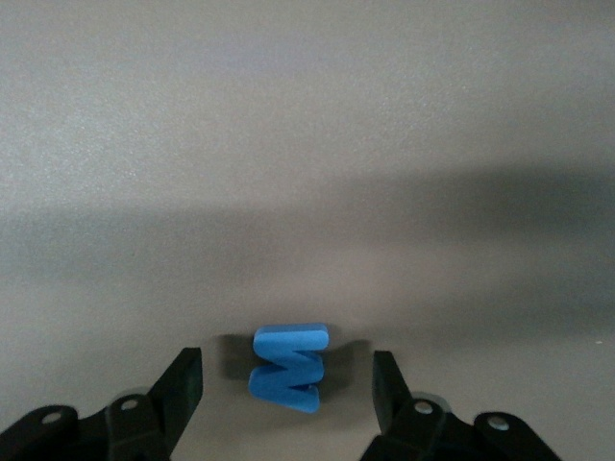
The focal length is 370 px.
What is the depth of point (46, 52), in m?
0.143
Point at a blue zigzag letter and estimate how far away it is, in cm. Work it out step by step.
Position in the image: (284, 383)
Opposite edges: (282, 405), (293, 325)
Span in the image = sqrt((293 - 282)**2 + (405 - 325)**2) = 81 px
Actual span ~ 3.6 cm
Depth = focal length * actual span / span in the image = 370 * 3.6 / 81 = 16.4 cm
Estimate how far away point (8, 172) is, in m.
0.150
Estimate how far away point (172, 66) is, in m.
0.144
